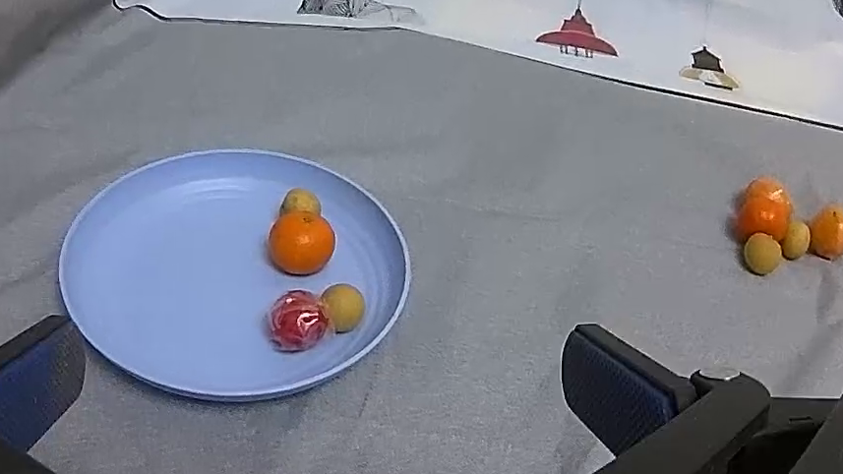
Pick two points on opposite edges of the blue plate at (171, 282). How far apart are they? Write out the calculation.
Real size ≈ 20.0 cm
Edges: (59, 275), (409, 275)
Size in pixels = 409 − 59 = 350 px
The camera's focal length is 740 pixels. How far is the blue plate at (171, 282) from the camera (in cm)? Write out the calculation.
Distance = focal length × real size ÷ size in pixels = 740 × 20.0 ÷ 350 = 42.3 cm
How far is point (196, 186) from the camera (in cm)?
48.6
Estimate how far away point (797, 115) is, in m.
0.607
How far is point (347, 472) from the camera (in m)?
0.333
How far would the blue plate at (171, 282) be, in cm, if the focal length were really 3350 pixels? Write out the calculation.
Distance = focal length × real size ÷ size in pixels = 3350 × 20.0 ÷ 350 = 191.4 cm
